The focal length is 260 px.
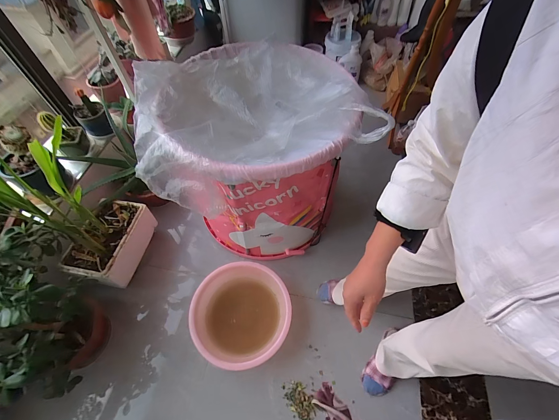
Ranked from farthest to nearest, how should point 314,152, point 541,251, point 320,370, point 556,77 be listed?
point 320,370 → point 314,152 → point 541,251 → point 556,77

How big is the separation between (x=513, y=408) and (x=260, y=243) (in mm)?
946

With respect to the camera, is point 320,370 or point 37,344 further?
point 320,370

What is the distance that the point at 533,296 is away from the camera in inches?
7.43

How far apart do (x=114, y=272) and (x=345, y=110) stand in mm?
982

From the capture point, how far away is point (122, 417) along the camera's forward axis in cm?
113.4

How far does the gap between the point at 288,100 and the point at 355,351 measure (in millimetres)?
971

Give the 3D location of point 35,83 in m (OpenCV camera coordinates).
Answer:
(-0.945, -0.490, 1.017)

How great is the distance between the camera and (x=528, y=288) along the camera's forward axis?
190 mm

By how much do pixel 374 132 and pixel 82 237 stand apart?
1034mm

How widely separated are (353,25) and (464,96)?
1.626m

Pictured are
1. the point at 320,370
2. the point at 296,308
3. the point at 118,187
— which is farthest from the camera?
the point at 118,187

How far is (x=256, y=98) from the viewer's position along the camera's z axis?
0.946m

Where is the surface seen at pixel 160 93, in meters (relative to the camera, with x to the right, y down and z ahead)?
(-0.376, -0.366, 0.828)

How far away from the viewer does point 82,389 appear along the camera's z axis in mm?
1102

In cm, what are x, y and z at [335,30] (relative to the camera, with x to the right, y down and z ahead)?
(32.6, -104.4, 152.5)

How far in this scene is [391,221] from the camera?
1.392ft

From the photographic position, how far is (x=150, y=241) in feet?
3.997

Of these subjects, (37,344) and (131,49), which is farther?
(131,49)

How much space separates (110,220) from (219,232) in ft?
1.429

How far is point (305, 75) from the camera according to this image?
36.18 inches

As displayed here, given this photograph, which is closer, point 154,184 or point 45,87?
point 154,184

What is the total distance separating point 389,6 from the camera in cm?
148.7
